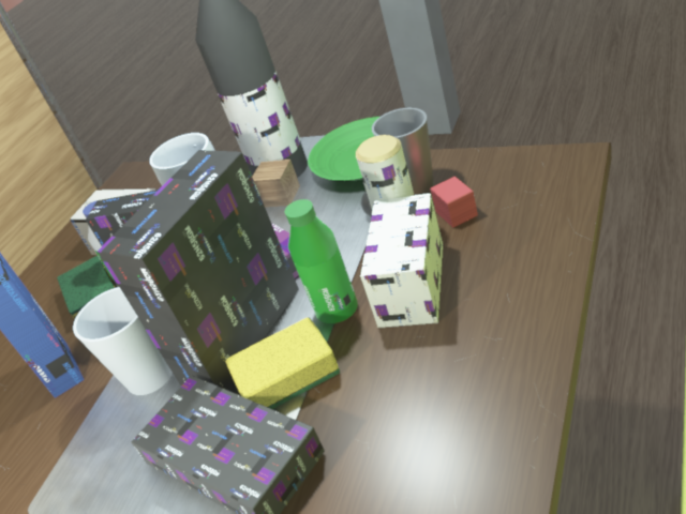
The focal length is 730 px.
- the cup at pixel (411, 144) distance from lens: 89.0 centimeters
- sensor-to-surface at (154, 155) distance: 101.7 centimeters
- distance from camera to the bottle at pixel (319, 263): 76.4 centimeters
- farthest of the block at pixel (453, 201) and the surface at (401, 272): the block at pixel (453, 201)
- camera range to the surface at (387, 313): 78.1 centimeters
- the surface at (20, 470) z-depth: 77.7 centimeters
- the surface at (591, 469) depth: 147.5 centimeters
